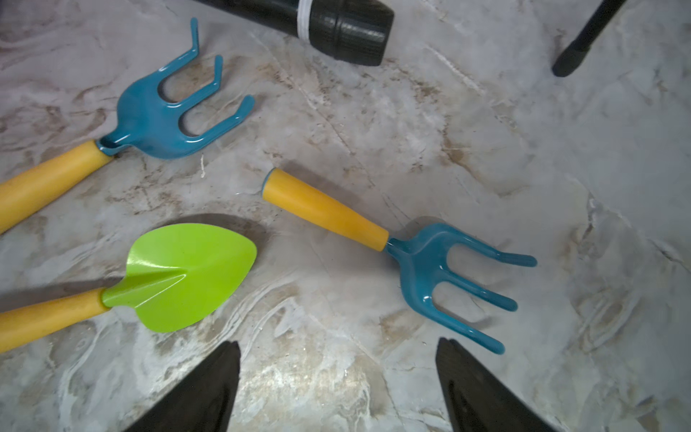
Operator: Suppose you trimmed away the left half of the picture. Would most of the green trowel at (190, 263) remain?
Robot: No.
Operator: Which way would a fan aimed from the green trowel at (190, 263) at the blue fork at (421, 254) push the air, left or right as seen by the camera?
Robot: Right.
